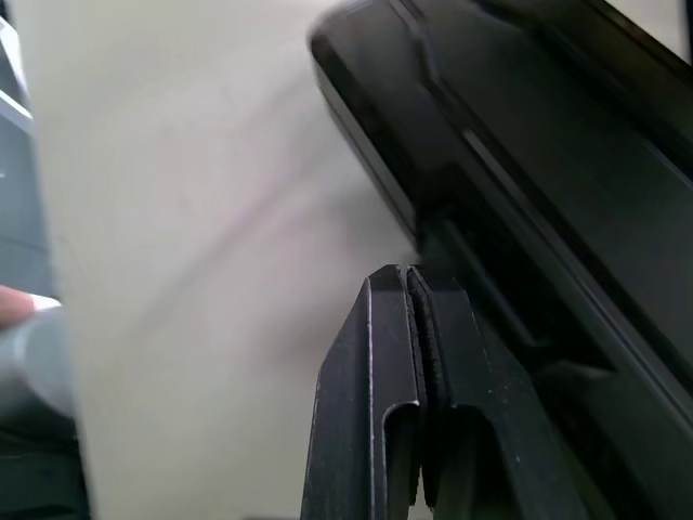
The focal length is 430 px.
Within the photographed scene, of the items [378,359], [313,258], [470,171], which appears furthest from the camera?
[313,258]

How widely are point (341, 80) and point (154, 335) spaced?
10.0 centimetres

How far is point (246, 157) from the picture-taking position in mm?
164

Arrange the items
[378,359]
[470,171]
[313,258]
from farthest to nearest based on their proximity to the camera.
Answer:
[313,258] → [470,171] → [378,359]

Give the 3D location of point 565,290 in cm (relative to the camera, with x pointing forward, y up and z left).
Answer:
(7.5, -0.6, -4.0)

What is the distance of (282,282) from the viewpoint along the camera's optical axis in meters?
0.141

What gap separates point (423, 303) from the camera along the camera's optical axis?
0.248 ft

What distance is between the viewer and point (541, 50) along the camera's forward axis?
9.9 cm

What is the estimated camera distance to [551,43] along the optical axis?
0.325 ft

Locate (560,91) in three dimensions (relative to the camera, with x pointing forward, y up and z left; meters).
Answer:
(0.094, 0.037, -0.049)

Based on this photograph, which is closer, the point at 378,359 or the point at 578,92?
the point at 378,359

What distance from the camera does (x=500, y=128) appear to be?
0.301 feet

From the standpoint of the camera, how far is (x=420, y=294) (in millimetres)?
79

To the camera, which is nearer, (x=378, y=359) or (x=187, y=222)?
(x=378, y=359)

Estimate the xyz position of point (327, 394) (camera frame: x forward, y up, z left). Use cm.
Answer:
(6.1, -1.9, 0.2)

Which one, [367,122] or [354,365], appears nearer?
[354,365]

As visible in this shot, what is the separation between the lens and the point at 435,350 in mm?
65

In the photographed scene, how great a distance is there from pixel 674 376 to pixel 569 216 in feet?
0.104

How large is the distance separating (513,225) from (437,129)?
0.096 ft

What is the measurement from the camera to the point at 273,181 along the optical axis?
0.157 metres

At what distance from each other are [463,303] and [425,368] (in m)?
0.015

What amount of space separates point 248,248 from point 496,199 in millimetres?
89
